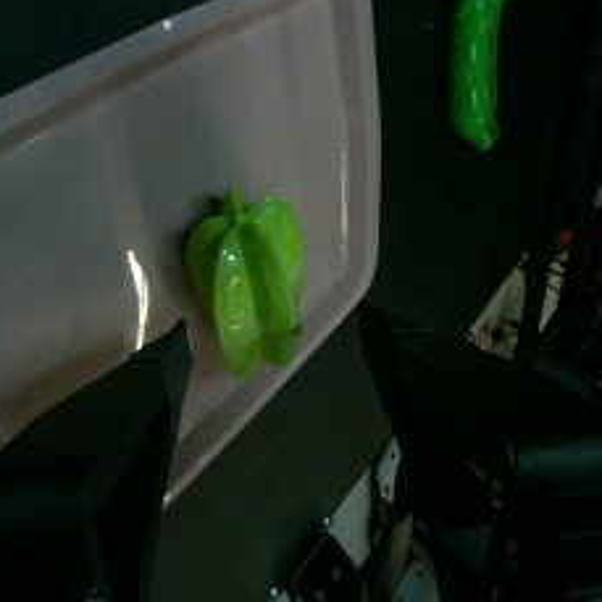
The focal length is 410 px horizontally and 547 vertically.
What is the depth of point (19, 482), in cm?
7.0
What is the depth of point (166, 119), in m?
0.165
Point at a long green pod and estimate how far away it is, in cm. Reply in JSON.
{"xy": [479, 9], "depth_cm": 24.5}
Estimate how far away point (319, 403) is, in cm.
29.1
